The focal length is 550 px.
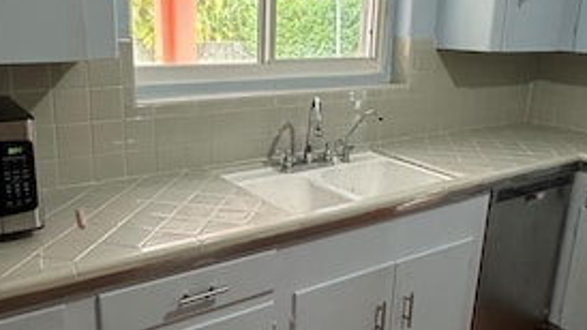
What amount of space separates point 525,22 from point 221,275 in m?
1.78

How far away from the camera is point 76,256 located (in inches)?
48.4

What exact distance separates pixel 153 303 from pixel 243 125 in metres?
0.86

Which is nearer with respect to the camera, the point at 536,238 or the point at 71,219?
the point at 71,219

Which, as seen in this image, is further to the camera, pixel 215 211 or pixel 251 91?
pixel 251 91

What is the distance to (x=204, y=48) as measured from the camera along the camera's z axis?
2065 millimetres

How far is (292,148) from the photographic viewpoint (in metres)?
2.14

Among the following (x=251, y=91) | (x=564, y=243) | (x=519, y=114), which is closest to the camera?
(x=251, y=91)

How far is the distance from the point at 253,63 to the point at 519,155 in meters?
1.19

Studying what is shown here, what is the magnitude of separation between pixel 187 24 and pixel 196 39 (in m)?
0.10

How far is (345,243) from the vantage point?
168 centimetres

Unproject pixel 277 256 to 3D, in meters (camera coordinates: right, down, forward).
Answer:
(-0.05, 0.25, 1.52)

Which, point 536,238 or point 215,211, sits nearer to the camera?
point 215,211

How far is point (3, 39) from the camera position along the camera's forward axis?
1213 millimetres

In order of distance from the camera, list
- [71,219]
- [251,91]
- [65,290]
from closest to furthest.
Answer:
[65,290] < [71,219] < [251,91]

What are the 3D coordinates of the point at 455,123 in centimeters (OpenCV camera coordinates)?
(78, -20, 271)

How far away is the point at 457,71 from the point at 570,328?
1283 mm

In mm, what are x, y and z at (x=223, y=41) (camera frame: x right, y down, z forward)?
(-272, -473, 2099)

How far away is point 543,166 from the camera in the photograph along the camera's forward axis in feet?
7.32

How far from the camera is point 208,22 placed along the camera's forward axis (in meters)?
2.08

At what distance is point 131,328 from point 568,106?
2494mm

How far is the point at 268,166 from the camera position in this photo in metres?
2.05

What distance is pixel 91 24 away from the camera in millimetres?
1318
